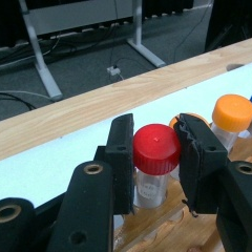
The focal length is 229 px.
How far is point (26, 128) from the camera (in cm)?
31.8
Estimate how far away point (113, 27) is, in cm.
213.0
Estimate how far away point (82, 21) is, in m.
1.52
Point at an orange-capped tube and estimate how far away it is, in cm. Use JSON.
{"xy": [231, 117], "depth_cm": 12.0}
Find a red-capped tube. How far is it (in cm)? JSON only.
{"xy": [150, 186], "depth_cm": 9.7}
